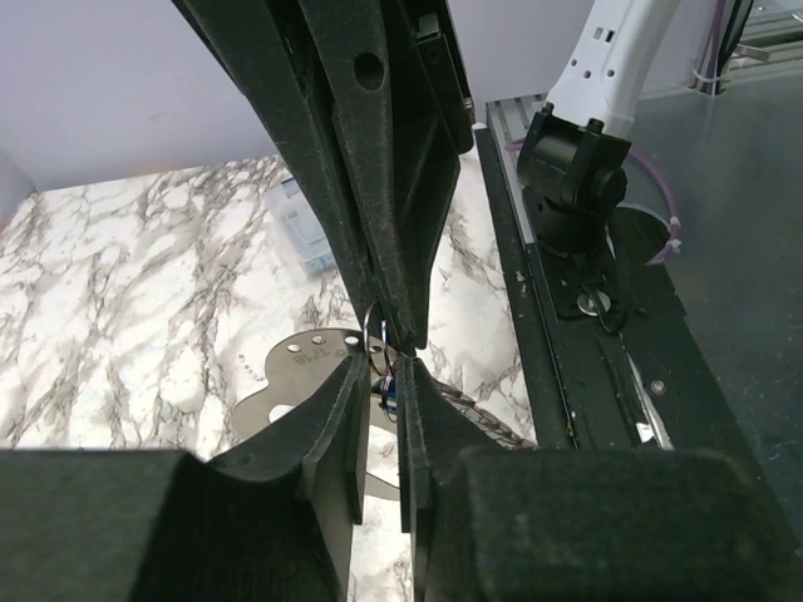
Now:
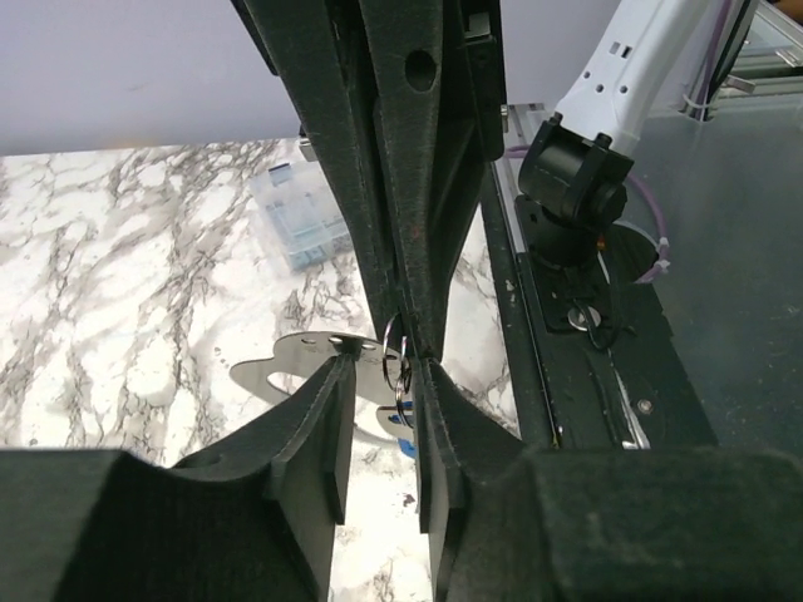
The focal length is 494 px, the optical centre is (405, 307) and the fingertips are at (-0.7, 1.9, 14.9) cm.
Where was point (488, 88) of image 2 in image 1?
[446, 83]
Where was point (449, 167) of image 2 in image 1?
[417, 160]
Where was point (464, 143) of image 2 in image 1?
[430, 137]
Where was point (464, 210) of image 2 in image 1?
[440, 201]
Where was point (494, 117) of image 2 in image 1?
[459, 110]
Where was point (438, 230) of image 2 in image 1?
[410, 221]
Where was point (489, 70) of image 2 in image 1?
[444, 66]
